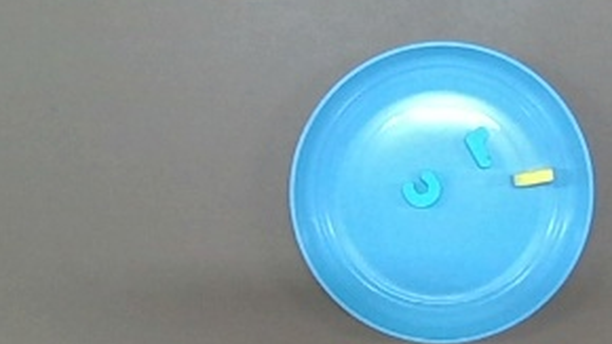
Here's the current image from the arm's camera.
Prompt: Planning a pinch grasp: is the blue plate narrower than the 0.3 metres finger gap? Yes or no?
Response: yes

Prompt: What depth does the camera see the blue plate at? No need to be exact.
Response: about 0.56 metres

